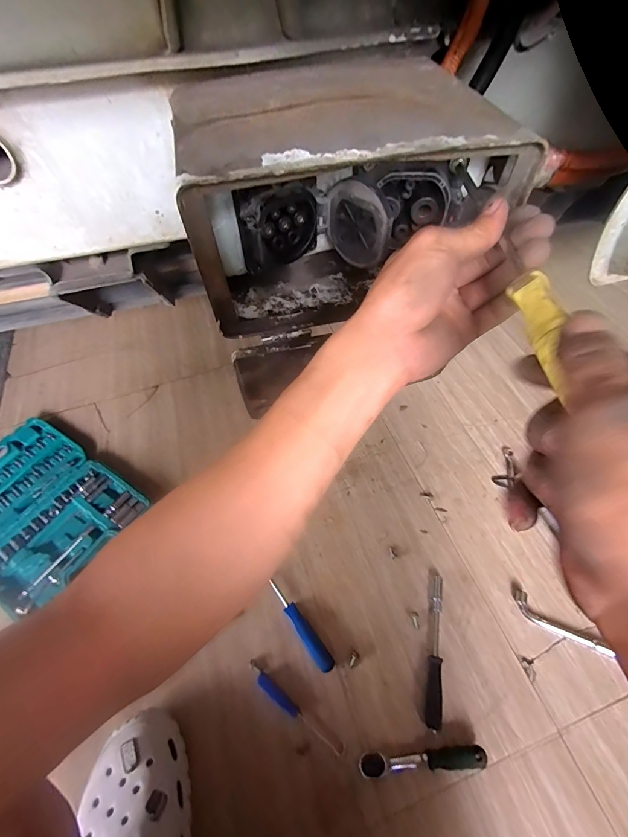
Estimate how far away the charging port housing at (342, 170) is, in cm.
31.7
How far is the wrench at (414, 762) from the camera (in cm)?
44.7
